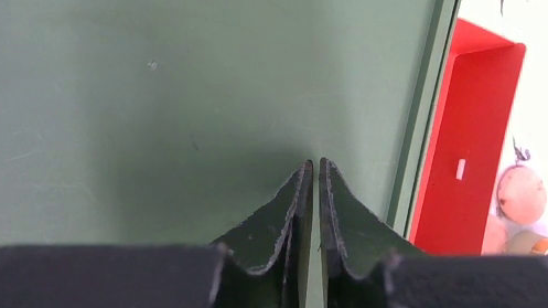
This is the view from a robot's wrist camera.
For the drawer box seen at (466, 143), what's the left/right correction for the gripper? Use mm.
112 mm right
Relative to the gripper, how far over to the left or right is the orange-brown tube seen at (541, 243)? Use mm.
224 mm right
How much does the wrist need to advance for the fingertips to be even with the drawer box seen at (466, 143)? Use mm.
106 mm
